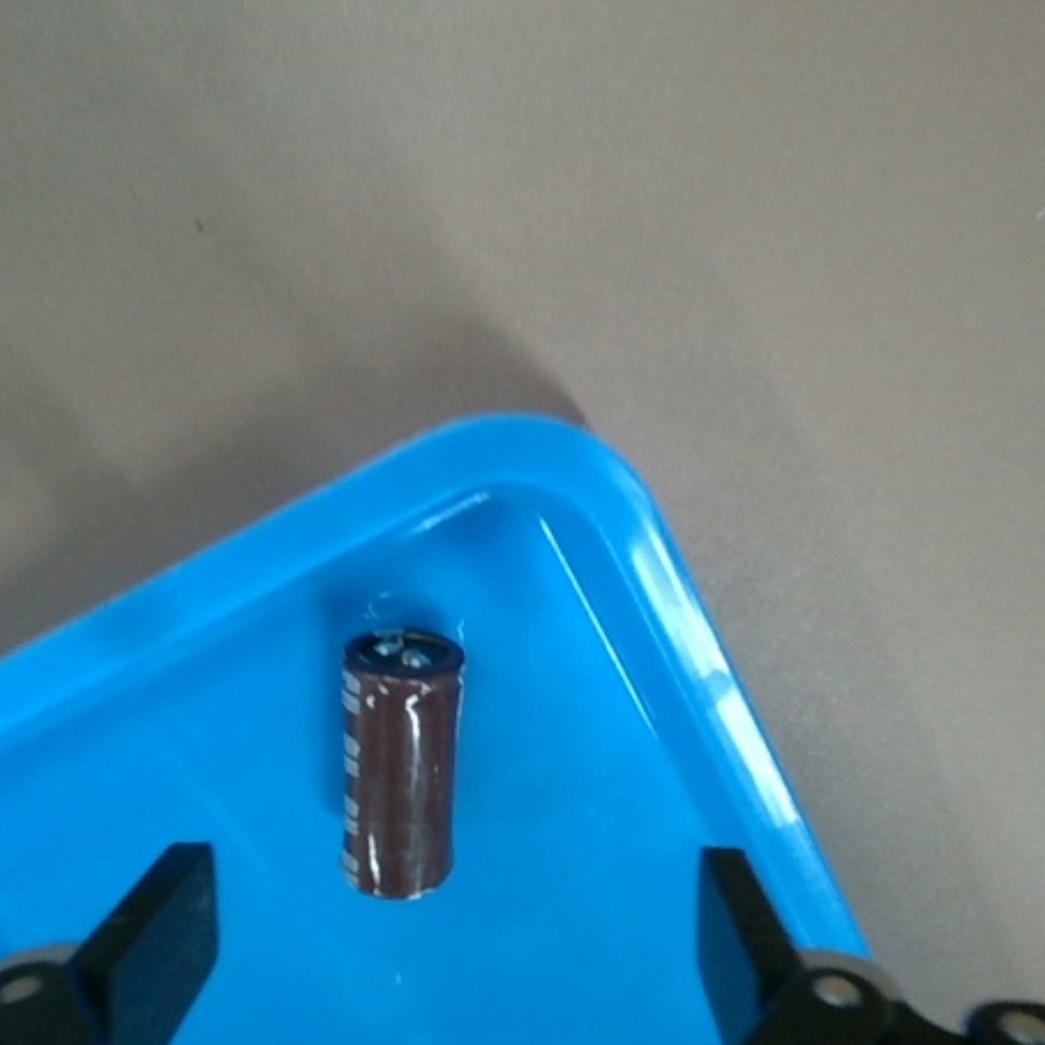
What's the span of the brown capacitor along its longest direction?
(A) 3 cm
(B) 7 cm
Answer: (B)
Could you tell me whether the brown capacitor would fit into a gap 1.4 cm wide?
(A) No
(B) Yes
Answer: (A)
